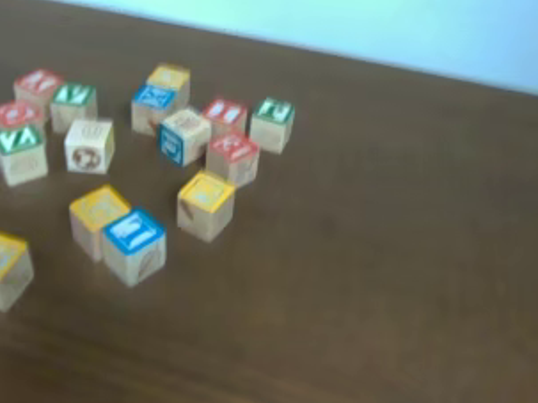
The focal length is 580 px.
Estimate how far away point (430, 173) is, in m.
0.49
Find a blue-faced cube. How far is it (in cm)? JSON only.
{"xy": [132, 235], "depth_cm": 36.6}
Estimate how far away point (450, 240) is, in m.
0.43
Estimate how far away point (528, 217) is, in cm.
45.9
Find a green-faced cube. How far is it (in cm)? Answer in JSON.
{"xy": [270, 132], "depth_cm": 48.3}
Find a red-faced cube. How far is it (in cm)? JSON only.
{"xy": [226, 114], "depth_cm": 48.0}
